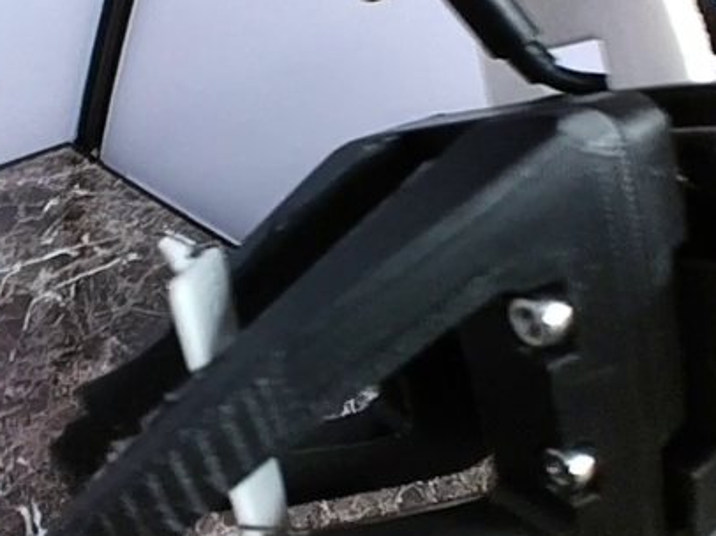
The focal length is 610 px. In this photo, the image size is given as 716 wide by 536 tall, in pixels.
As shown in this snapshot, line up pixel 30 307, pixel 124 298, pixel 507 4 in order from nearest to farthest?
pixel 507 4
pixel 30 307
pixel 124 298

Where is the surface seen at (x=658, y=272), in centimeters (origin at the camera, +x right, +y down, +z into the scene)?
(3.5, 0.1, 6.5)

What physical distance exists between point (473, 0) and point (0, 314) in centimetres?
51.2

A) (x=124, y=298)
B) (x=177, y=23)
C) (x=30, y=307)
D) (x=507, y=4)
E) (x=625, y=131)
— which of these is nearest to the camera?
(x=625, y=131)

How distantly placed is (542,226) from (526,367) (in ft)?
0.057

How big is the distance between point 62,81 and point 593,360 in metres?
0.796

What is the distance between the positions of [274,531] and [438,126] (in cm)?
6.3

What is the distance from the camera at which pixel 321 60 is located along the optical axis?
641mm

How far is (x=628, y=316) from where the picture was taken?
2.53 inches

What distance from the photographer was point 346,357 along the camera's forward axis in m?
0.063

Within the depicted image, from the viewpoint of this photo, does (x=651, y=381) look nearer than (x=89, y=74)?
Yes

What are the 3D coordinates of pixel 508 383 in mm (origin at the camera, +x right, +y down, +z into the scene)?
(18, 14, 71)

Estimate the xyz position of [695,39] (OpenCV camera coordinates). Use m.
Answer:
(0.050, -0.034, 0.075)

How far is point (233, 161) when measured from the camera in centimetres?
73.6

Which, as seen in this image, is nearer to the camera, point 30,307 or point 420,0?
point 30,307

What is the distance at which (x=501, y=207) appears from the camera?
60 millimetres

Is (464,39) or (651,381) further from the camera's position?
(464,39)

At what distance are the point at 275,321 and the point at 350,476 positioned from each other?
0.144 feet

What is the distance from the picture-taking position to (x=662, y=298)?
0.066 m

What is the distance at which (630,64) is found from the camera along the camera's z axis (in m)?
0.082

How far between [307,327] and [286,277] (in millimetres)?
26

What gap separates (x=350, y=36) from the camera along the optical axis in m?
0.618

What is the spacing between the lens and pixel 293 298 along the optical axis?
6.8 cm
